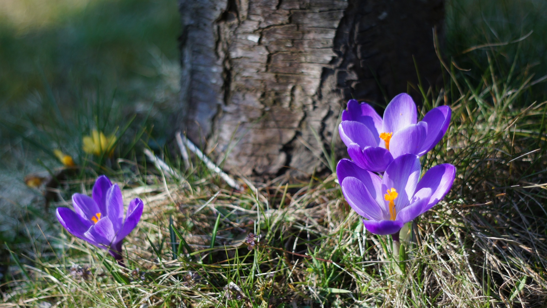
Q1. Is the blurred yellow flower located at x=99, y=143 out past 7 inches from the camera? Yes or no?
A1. Yes.

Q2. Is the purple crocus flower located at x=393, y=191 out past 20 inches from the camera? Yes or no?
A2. No.

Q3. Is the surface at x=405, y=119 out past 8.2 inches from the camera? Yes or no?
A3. Yes.

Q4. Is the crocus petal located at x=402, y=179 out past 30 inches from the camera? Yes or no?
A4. No.

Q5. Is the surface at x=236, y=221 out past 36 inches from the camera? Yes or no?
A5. No.

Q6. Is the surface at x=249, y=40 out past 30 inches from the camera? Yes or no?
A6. No.

